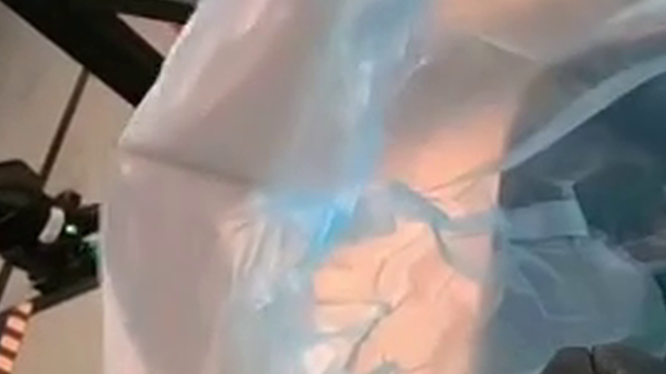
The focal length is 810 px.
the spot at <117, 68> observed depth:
0.618 meters.
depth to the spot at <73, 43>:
0.601 meters.
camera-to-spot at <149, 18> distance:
0.579 meters.
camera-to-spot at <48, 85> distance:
3.397 meters.
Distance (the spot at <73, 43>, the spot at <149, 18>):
0.060 meters.
